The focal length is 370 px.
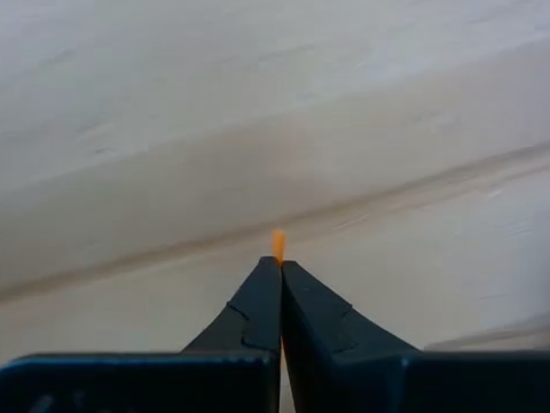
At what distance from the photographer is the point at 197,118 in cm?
10.9

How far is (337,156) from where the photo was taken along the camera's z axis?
114mm

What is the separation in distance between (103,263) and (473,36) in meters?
0.131

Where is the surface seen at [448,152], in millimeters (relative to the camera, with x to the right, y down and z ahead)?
(53, -17, 118)

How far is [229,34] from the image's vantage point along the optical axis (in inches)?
4.18

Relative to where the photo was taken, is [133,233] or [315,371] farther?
[133,233]

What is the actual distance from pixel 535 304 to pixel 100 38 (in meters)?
0.160

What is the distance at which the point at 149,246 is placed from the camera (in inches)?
4.44

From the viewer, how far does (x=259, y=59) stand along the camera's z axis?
0.354 feet

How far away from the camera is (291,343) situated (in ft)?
0.281

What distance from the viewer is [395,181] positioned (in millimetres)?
117

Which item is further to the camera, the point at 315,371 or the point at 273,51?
the point at 273,51

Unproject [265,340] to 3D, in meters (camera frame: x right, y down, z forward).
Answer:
(-0.002, 0.022, 0.062)

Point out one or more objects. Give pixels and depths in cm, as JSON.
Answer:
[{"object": "brush", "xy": [276, 240], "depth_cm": 11.5}]

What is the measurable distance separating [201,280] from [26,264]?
0.181 ft

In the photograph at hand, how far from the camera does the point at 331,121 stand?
11.3 cm
